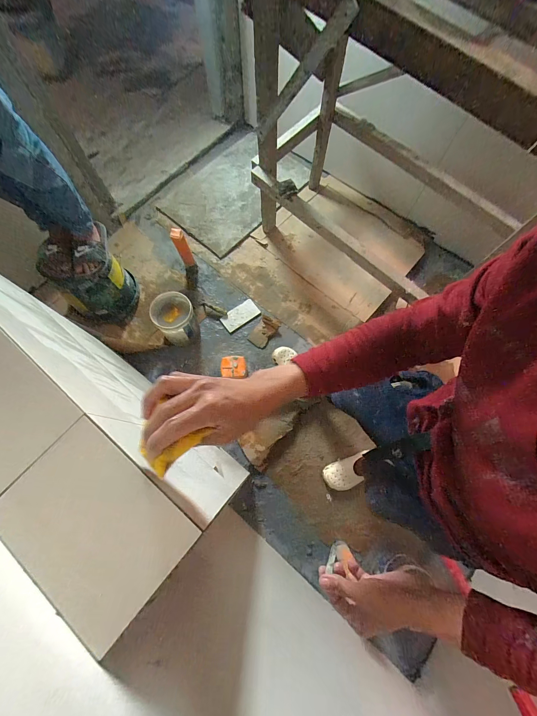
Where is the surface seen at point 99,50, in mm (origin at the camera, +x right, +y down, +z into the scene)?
(-749, -1367, 1277)

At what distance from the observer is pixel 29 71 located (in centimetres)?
98.0

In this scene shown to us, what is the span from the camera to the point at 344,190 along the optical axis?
1.646m

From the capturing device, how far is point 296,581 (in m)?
1.089

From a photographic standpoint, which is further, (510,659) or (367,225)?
(367,225)

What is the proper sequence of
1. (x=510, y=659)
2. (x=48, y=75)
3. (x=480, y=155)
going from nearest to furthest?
(x=510, y=659) < (x=480, y=155) < (x=48, y=75)

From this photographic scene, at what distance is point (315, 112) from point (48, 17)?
49.20 inches

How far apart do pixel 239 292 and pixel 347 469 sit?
3.292 ft

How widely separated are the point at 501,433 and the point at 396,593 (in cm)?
25.8

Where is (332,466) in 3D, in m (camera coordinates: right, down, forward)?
(0.280, 0.473, 1.253)

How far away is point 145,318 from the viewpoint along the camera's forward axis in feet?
4.757

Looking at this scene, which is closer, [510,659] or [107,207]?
[510,659]

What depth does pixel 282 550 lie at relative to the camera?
1.157m

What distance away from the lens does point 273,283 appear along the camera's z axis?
1.545 metres

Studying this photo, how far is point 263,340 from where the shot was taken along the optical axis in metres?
1.416

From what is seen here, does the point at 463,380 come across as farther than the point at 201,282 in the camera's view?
No

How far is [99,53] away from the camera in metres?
1.296

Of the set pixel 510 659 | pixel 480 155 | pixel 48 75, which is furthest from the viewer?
pixel 48 75

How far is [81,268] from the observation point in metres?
1.137

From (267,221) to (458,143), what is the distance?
92.7 cm

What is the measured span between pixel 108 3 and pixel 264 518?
229.5 cm

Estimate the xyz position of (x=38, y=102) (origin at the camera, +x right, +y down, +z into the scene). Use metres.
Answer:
(-0.854, -0.952, 1.070)

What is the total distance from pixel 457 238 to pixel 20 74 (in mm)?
1906
